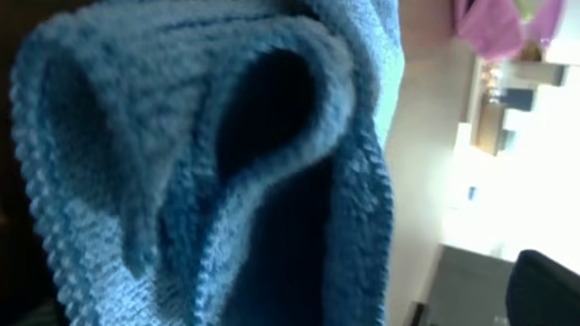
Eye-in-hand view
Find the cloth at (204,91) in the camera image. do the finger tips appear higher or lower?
lower
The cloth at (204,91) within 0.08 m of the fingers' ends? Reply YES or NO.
YES
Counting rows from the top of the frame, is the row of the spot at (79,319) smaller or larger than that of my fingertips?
larger
